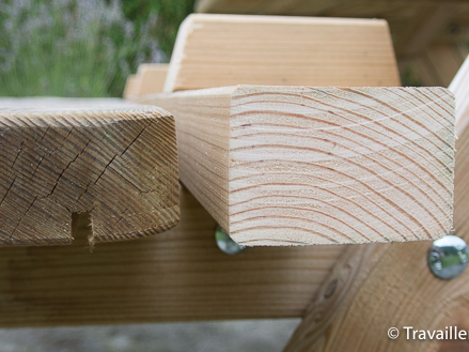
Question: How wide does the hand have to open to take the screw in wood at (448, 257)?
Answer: 2.0 centimetres

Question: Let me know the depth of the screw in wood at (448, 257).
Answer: 44.2 centimetres

